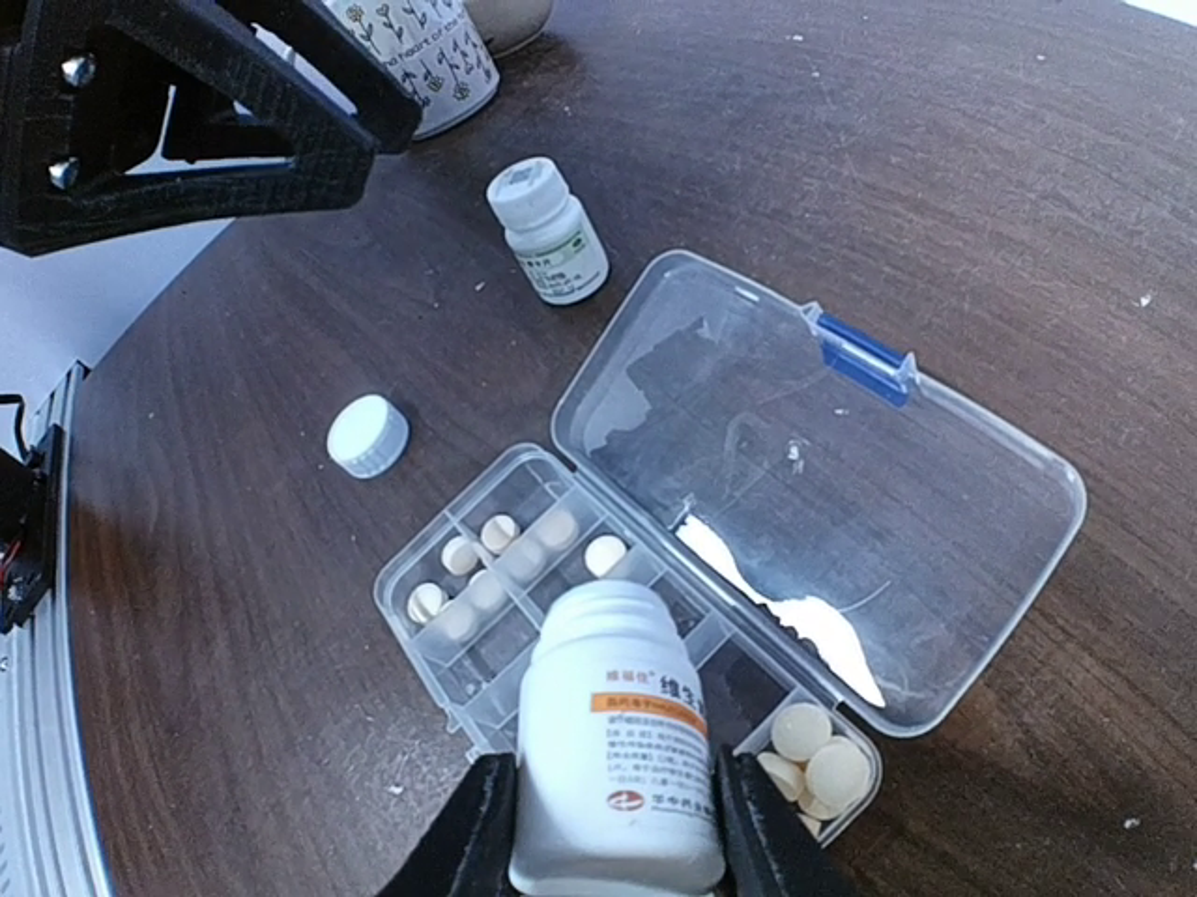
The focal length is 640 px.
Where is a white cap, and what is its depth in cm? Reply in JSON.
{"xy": [367, 434], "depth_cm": 21.4}
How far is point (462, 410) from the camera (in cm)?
22.2
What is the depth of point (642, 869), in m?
0.070
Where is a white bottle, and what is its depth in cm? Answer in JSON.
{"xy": [618, 802], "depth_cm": 7.6}
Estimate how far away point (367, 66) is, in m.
0.133
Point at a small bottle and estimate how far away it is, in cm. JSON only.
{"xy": [550, 234], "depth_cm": 20.7}
